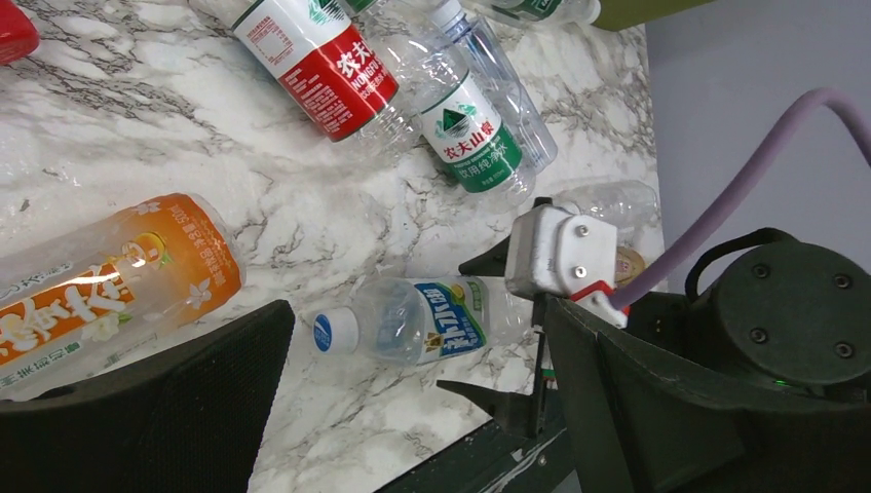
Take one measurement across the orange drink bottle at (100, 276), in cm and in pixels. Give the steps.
Actual size ~ 6.0 cm
Endpoints: (81, 228), (129, 349)
Size in pixels = sqrt((129 - 81)**2 + (349 - 228)**2) = 130 px
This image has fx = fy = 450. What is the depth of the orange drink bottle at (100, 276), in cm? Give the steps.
Depth = focal length * actual size / size in pixels = 450 * 6.0 / 130 = 20.8 cm
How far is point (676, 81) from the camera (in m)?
0.780
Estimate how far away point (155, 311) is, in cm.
20.3
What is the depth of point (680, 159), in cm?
79.5
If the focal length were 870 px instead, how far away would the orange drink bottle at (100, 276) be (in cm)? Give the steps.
Depth = focal length * actual size / size in pixels = 870 * 6.0 / 130 = 40.2 cm
